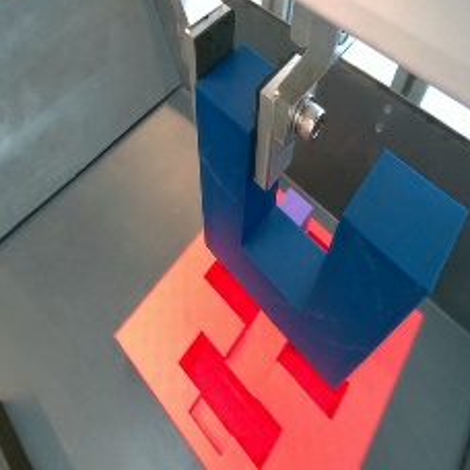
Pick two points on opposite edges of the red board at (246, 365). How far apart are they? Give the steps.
True size ≈ 25.6 cm
Edge pixels: (127, 322), (383, 415)
Size in pixels = √((383 - 127)² + (415 - 322)²) = 272 px
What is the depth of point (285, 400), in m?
0.301
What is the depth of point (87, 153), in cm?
49.1
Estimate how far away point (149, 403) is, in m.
0.349
